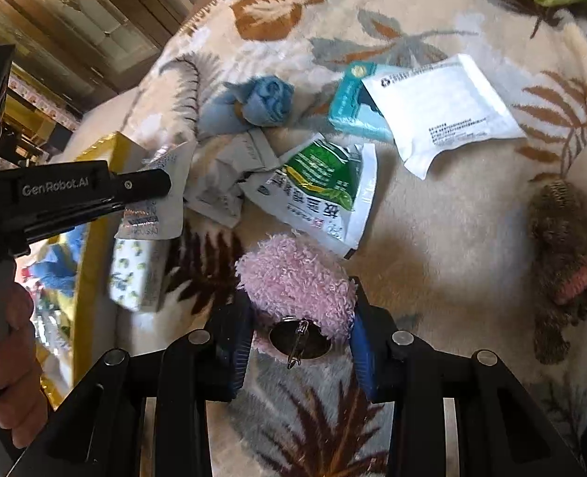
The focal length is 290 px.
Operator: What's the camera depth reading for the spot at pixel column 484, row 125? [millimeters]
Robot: 123 mm.
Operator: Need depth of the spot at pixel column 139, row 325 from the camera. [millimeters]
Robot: 212 mm.
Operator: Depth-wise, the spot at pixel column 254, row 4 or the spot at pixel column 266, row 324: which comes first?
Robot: The spot at pixel column 266, row 324.
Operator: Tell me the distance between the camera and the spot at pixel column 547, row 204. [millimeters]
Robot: 114 mm.
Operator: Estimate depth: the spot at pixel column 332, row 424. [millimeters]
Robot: 138 mm.
